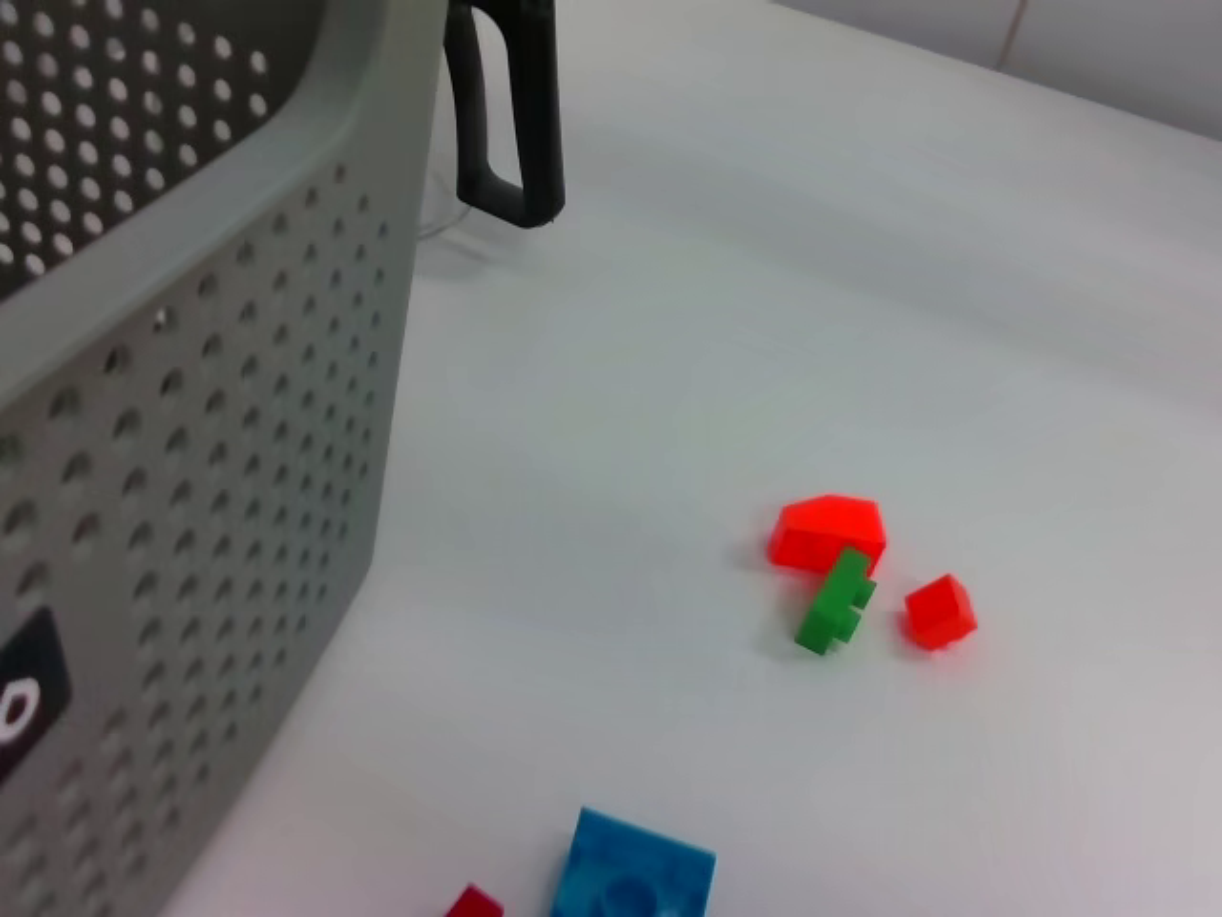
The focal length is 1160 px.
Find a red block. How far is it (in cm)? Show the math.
Location: (829, 524)
Endpoints: (774, 532), (885, 535)
Apparent size = √((885 - 774)² + (535 - 532)²) = 111 px
Physical size ≈ 3.2 cm
Depth = focal length · physical size / apparent size = 1160 · 3.2 / 111 = 33.4 cm
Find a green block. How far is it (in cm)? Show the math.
Location: (846, 591)
Endpoints: (815, 653), (864, 555)
Apparent size = √((864 - 815)² + (653 - 555)²) = 110 px
Physical size ≈ 3.3 cm
Depth = focal length · physical size / apparent size = 1160 · 3.3 / 110 = 34.8 cm
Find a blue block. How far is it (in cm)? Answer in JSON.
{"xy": [625, 870], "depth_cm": 25.3}
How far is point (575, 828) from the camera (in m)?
0.268
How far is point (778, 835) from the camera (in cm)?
27.8
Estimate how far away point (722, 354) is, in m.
0.426
